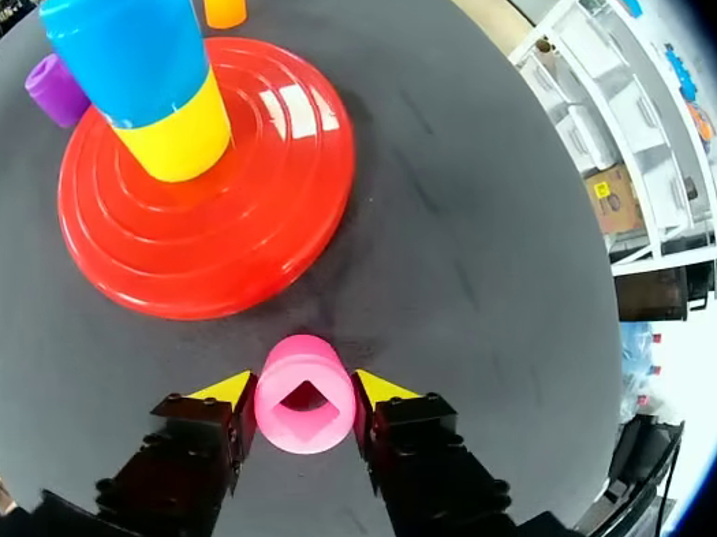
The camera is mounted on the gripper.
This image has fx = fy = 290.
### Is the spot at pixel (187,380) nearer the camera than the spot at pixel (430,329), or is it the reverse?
the spot at pixel (187,380)

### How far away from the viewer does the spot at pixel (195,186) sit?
around 4.3 inches

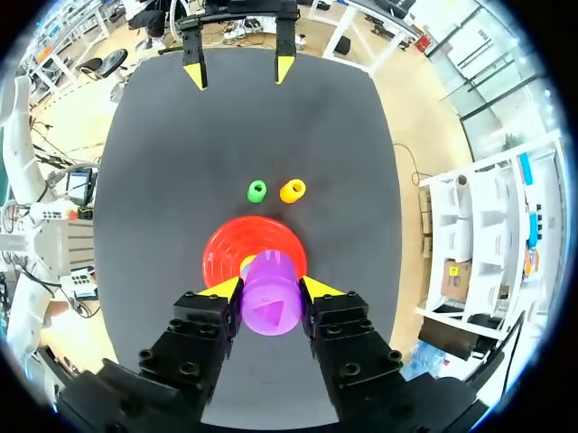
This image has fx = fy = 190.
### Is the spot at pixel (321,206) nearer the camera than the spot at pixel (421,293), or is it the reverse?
the spot at pixel (321,206)

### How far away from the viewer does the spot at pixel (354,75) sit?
around 15.9 inches

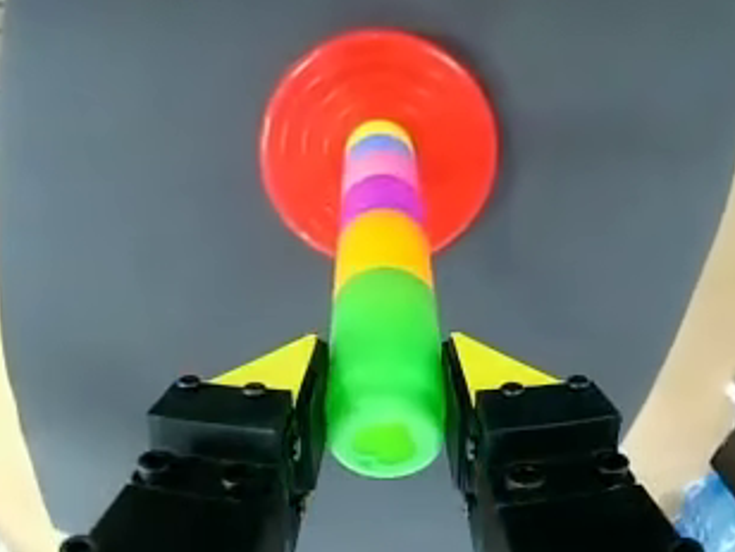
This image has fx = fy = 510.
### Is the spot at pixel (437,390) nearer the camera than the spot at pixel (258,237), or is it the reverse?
the spot at pixel (437,390)

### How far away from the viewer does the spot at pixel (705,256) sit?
around 15.6 inches

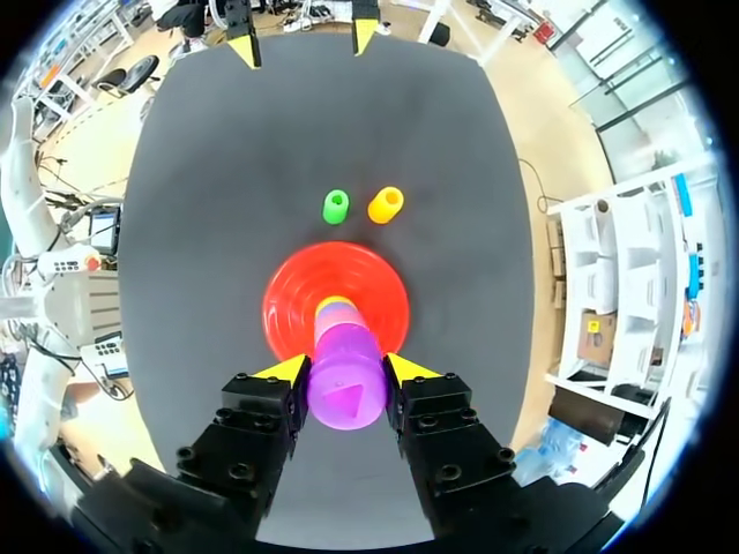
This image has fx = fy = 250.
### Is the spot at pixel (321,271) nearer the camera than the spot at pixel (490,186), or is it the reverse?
the spot at pixel (321,271)

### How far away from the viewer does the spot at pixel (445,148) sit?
around 12.4 inches

